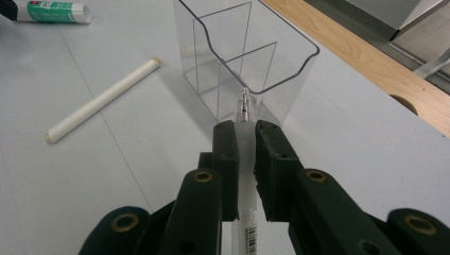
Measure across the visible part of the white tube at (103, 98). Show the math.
Real size ~ 14.3 cm
Edges: (46, 140), (158, 59)
Size in pixels = sqrt((158 - 46)**2 + (140 - 59)**2) = 138 px
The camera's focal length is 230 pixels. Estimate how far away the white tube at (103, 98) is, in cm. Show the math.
Depth = focal length * real size / size in pixels = 230 * 14.3 / 138 = 23.8 cm
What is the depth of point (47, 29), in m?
0.314
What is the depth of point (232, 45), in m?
0.238
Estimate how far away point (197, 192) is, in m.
0.066
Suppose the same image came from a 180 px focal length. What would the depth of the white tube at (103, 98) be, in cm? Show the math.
Depth = focal length * real size / size in pixels = 180 * 14.3 / 138 = 18.7 cm
